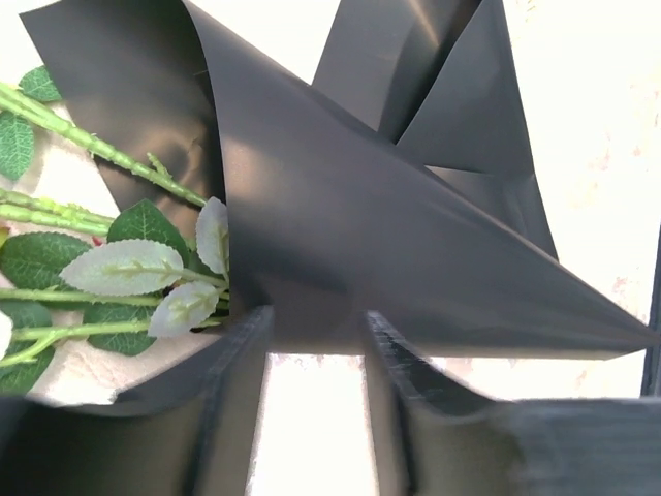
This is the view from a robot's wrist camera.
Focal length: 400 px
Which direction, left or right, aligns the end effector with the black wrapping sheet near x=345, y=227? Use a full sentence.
To grasp the black wrapping sheet near x=345, y=227, the jaws have to slide right.
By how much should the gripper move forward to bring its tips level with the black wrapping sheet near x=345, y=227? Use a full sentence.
The along-axis distance from the fingertips to the black wrapping sheet near x=345, y=227 works out to 0.030 m.
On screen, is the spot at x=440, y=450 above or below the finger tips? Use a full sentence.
In the photo, the spot at x=440, y=450 is below the finger tips.
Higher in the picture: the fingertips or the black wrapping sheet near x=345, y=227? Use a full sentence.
The black wrapping sheet near x=345, y=227 is higher in the picture.
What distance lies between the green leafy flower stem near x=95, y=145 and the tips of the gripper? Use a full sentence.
The green leafy flower stem near x=95, y=145 sits 0.123 m from the gripper's fingertips.
